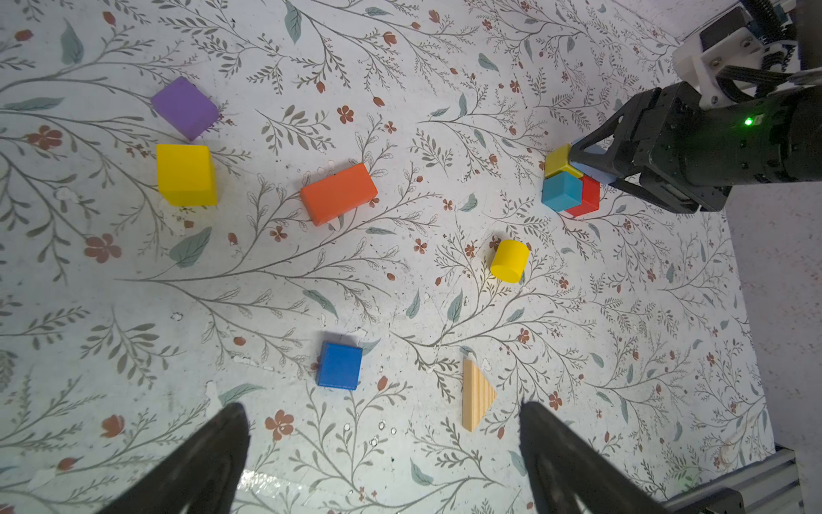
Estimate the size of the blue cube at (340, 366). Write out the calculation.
True span ≈ 3.2 cm
Endpoints: (319, 363), (360, 370)
Apparent span = √((360 - 319)² + (370 - 363)²) = 42 px
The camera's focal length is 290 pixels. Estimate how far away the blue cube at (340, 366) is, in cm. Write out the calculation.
Depth = focal length × true span / apparent span = 290 × 3.2 / 42 = 22.1 cm
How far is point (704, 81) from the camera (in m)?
0.241
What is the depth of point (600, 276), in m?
0.369
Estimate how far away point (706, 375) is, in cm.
42.1
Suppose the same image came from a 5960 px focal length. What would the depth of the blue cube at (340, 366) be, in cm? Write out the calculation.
Depth = focal length × true span / apparent span = 5960 × 3.2 / 42 = 454.1 cm
